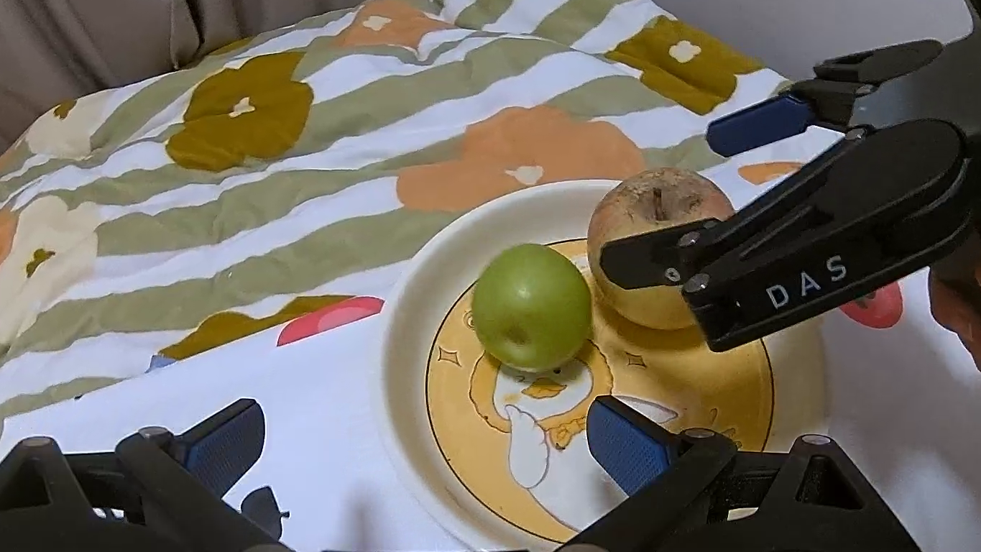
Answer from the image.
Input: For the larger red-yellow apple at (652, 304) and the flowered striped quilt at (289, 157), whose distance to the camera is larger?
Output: The flowered striped quilt sits farther back.
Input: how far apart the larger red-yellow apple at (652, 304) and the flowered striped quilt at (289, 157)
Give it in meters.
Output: Just about 0.61 m.
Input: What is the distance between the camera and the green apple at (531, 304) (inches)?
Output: It's roughly 8 in from the lens.
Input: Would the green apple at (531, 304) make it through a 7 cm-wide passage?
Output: yes
